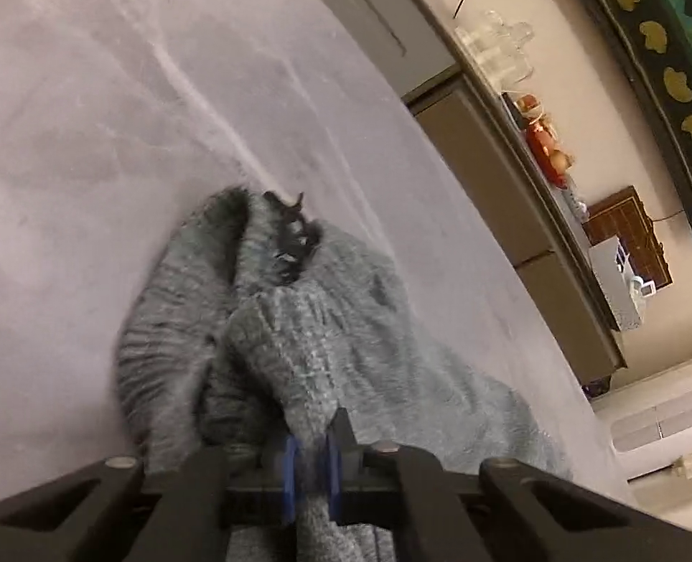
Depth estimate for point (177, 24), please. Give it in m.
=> 0.292 metres.
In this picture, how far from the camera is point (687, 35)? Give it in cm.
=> 122.6 centimetres.
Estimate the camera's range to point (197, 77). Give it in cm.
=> 28.6 centimetres.
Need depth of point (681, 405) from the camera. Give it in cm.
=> 160.6 centimetres.
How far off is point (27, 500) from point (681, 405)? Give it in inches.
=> 79.5 inches.
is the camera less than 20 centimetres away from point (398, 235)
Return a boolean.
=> False
